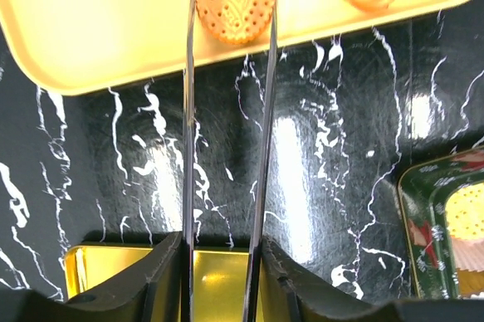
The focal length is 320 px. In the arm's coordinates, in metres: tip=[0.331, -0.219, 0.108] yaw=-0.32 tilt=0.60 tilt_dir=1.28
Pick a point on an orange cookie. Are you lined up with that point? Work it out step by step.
Orange cookie: pixel (236, 21)
Spot straight below the gripper: (226, 193)
Error right in the image ≈ 0.004 m
Error up in the image ≈ 0.112 m
Image right, in the arm's axes = (cos(yaw), sin(yaw)) = (cos(-0.32), sin(-0.32)) = (0.949, -0.315)
Image up, in the arm's axes = (-sin(yaw), cos(yaw)) = (0.315, 0.949)
Move = error right × image right + error up × image up = 0.004 × (0.949, -0.315) + 0.112 × (0.315, 0.949) = (0.039, 0.105) m
New position = tip + move = (0.331, -0.219) + (0.039, 0.105) = (0.370, -0.114) m
Length of the move = √(0.039² + 0.105²) = 0.112 m
Lined up (within 0.02 m)? 0.112 ≥ 0.02, so no
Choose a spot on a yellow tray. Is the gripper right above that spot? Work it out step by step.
Yellow tray: pixel (75, 46)
Spot straight below the gripper: (226, 193)
Error right in the image ≈ -0.103 m
Error up in the image ≈ 0.101 m
Image right, in the arm's axes = (cos(yaw), sin(yaw)) = (cos(-0.32), sin(-0.32)) = (0.949, -0.315)
Image up, in the arm's axes = (-sin(yaw), cos(yaw)) = (0.315, 0.949)
Move = error right × image right + error up × image up = -0.103 × (0.949, -0.315) + 0.101 × (0.315, 0.949) = (-0.066, 0.128) m
New position = tip + move = (0.331, -0.219) + (-0.066, 0.128) = (0.265, -0.091) m
Length of the move = √((-0.066)² + 0.128²) = 0.144 m
Lined up (within 0.02 m)? 0.144 ≥ 0.02, so no
